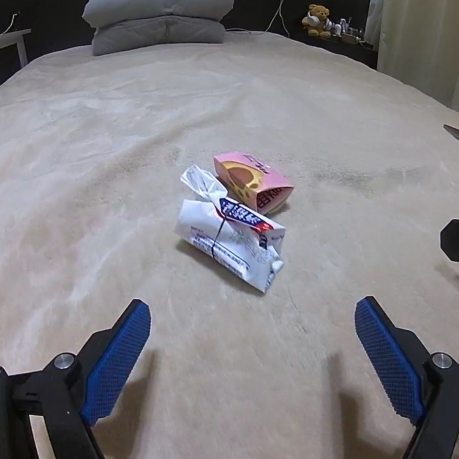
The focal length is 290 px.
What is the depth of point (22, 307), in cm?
13.2
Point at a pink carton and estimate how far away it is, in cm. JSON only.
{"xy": [261, 188], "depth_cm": 21.0}
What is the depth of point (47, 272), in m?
0.16
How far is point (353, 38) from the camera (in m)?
1.57
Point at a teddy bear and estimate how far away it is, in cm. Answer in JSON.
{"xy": [316, 20], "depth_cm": 152.8}
